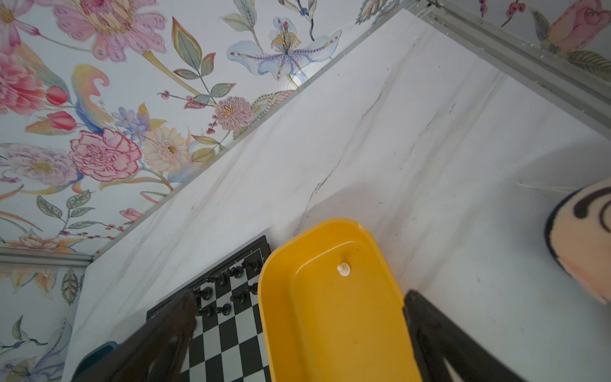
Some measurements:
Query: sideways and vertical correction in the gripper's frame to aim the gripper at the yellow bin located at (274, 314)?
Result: You'd move 2.7cm left and 17.8cm down.
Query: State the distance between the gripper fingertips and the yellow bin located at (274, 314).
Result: The gap is 21.1cm.
